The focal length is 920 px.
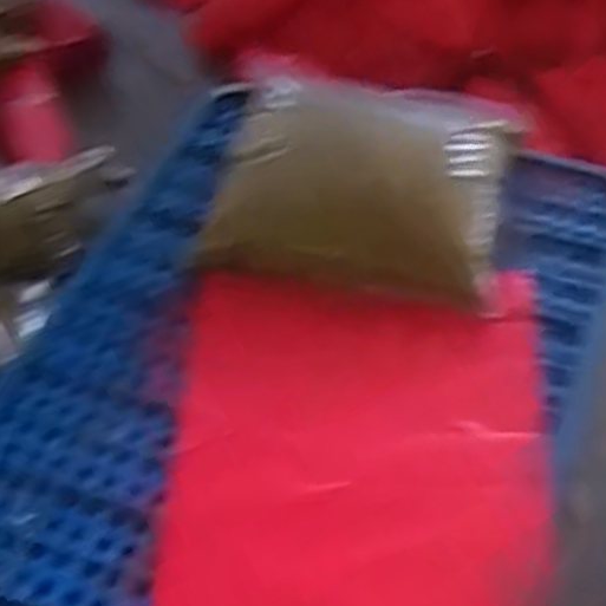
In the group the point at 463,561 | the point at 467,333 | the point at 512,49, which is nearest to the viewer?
the point at 463,561

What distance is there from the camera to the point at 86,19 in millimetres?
1265

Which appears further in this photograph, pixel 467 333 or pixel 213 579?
pixel 467 333

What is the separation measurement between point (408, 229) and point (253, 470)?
0.711 feet

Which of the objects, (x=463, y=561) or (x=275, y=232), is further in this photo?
(x=275, y=232)

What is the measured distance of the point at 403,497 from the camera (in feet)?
1.94

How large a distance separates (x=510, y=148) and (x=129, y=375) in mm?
360

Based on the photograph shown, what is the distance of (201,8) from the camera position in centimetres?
143.9

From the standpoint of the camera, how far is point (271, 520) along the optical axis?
0.59 m

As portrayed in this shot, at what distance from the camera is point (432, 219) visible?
696 millimetres

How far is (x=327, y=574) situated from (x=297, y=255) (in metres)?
0.25

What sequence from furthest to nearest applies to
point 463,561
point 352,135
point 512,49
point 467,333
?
point 512,49 > point 352,135 > point 467,333 > point 463,561

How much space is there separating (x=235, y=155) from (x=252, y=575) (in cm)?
34.3

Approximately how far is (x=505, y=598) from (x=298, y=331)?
9.62 inches

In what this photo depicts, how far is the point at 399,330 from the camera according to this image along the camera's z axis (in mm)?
669

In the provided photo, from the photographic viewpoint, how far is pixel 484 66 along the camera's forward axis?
1235 mm

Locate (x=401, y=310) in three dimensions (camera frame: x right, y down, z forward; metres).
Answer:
(0.073, 0.006, 0.678)

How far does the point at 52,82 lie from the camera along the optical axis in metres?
1.34

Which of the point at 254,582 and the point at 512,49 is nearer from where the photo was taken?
the point at 254,582

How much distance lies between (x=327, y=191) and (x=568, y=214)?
201mm

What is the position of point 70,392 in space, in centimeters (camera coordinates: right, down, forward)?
(-16.2, 6.5, 67.3)

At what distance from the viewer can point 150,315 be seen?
71.1 centimetres

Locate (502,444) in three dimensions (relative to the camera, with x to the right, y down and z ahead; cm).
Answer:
(13.5, 9.6, 60.4)
